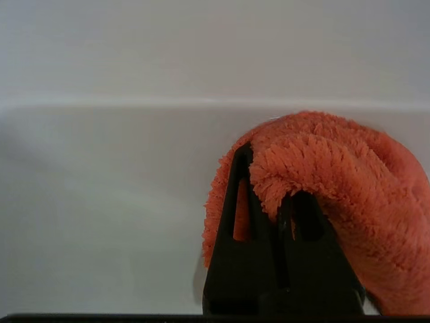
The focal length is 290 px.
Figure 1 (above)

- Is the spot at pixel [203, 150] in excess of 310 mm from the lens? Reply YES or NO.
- NO
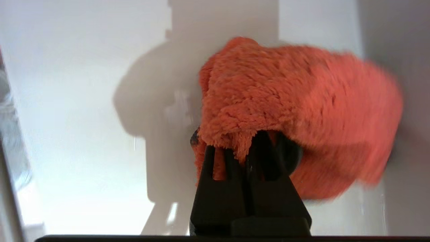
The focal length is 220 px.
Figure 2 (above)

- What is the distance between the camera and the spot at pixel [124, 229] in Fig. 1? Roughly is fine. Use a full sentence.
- The spot at pixel [124, 229] in Fig. 1 is at a depth of 172 mm.
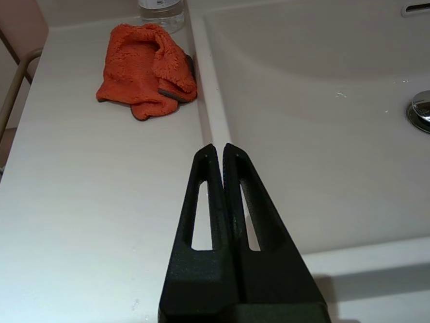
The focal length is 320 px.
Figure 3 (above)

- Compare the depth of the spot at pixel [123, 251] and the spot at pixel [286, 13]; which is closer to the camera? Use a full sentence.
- Looking at the spot at pixel [123, 251] and the spot at pixel [286, 13], what sits nearer the lens is the spot at pixel [123, 251].
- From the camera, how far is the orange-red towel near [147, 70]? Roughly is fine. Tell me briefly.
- The depth of the orange-red towel near [147, 70] is 355 mm.
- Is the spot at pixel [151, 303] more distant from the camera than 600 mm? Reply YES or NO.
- NO
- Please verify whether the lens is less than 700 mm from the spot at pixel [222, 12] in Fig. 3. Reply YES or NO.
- YES
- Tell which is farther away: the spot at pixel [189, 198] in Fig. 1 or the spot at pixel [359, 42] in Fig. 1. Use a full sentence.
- Out of the spot at pixel [189, 198] in Fig. 1 and the spot at pixel [359, 42] in Fig. 1, the one further from the camera is the spot at pixel [189, 198] in Fig. 1.
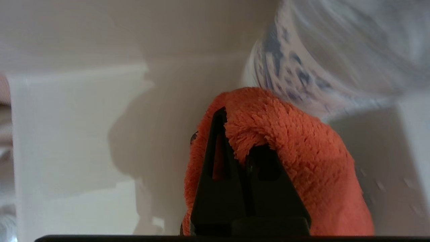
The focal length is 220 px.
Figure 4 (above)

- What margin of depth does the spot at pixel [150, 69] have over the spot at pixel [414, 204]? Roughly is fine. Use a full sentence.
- From the viewpoint, the spot at pixel [150, 69] is farther than the spot at pixel [414, 204] by approximately 48 mm.
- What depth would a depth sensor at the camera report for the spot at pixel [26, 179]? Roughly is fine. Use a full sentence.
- From where the picture was taken, the spot at pixel [26, 179] is about 151 mm away.
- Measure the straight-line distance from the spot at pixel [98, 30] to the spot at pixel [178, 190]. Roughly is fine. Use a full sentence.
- The straight-line distance between the spot at pixel [98, 30] and the spot at pixel [178, 190] is 127 mm.
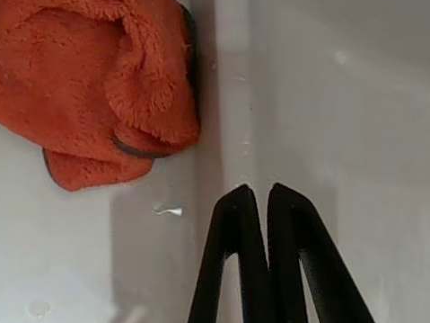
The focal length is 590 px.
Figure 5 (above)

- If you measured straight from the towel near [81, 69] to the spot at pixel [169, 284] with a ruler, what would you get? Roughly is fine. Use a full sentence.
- The distance separating the towel near [81, 69] and the spot at pixel [169, 284] is roughly 117 mm.
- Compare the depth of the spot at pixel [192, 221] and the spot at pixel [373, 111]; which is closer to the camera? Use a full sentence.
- Looking at the spot at pixel [192, 221] and the spot at pixel [373, 111], what sits nearer the lens is the spot at pixel [192, 221].
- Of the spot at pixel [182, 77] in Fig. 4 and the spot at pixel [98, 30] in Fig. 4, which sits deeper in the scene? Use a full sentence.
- Of the spot at pixel [182, 77] in Fig. 4 and the spot at pixel [98, 30] in Fig. 4, the one sitting further away is the spot at pixel [182, 77] in Fig. 4.
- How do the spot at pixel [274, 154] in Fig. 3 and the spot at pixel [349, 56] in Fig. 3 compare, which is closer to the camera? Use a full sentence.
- Weighing the spot at pixel [274, 154] in Fig. 3 against the spot at pixel [349, 56] in Fig. 3 for camera distance, the nearer is the spot at pixel [274, 154] in Fig. 3.
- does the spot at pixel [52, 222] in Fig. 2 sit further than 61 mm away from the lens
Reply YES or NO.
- YES
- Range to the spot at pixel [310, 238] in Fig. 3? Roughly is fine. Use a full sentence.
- The spot at pixel [310, 238] in Fig. 3 is at a depth of 302 mm.
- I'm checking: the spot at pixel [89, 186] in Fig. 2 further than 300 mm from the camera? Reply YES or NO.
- NO
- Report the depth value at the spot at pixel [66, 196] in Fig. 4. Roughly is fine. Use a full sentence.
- The distance from the camera to the spot at pixel [66, 196] in Fig. 4 is 152 mm.
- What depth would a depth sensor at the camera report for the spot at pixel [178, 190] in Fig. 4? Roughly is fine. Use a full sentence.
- The range from the camera to the spot at pixel [178, 190] in Fig. 4 is 163 mm.
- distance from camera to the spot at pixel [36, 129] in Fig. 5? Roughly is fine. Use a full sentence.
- The range from the camera to the spot at pixel [36, 129] in Fig. 5 is 293 mm.
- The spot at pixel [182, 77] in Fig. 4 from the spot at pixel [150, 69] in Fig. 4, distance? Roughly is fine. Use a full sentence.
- The distance of the spot at pixel [182, 77] in Fig. 4 from the spot at pixel [150, 69] in Fig. 4 is about 27 mm.
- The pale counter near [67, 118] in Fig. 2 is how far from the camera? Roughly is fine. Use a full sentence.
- The depth of the pale counter near [67, 118] in Fig. 2 is 144 mm.
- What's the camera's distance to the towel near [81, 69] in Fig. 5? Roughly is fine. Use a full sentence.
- The camera is separated from the towel near [81, 69] in Fig. 5 by 285 mm.
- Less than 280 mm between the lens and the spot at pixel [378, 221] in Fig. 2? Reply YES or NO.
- YES
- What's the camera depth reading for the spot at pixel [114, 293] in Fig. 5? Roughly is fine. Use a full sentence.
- The spot at pixel [114, 293] in Fig. 5 lies at roughly 297 mm from the camera.
